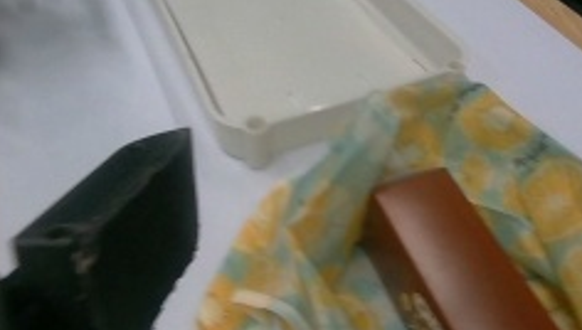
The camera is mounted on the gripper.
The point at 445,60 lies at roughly 43cm from the camera.
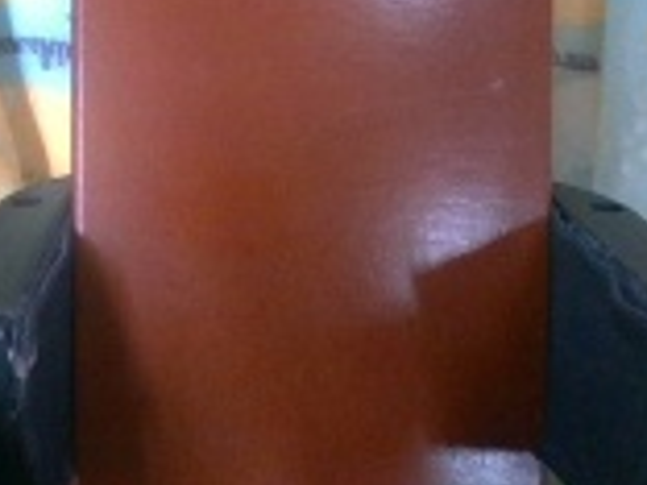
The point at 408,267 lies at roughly 9cm from the camera.
